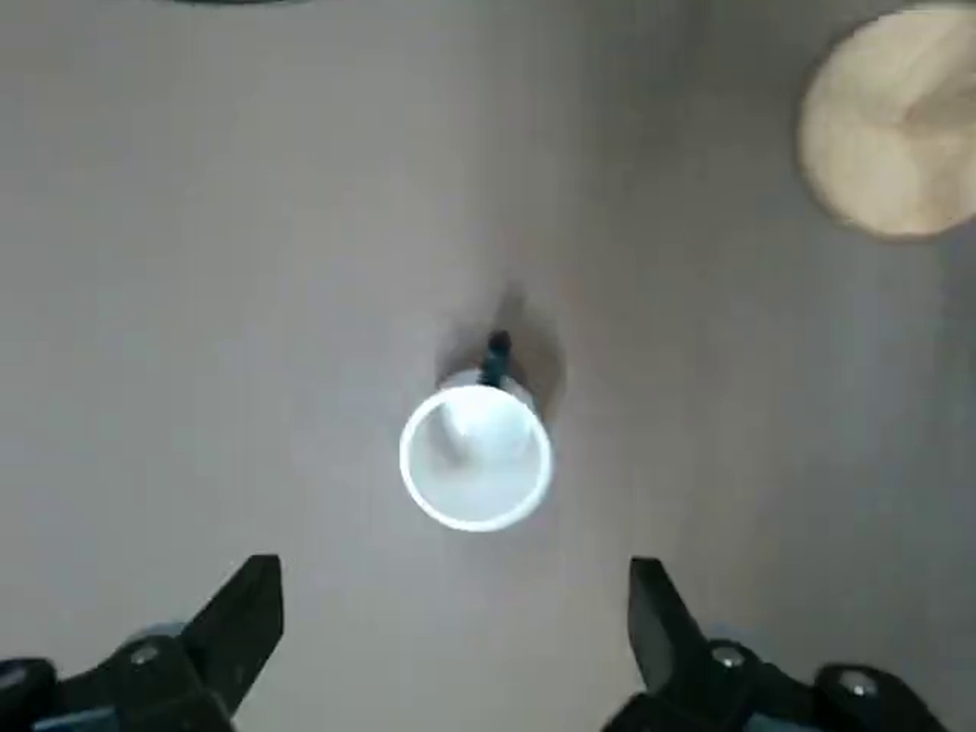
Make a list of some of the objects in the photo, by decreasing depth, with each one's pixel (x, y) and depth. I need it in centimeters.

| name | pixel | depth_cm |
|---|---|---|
| white cup | [476, 456] | 45.7 |
| round wooden board | [888, 125] | 40.1 |

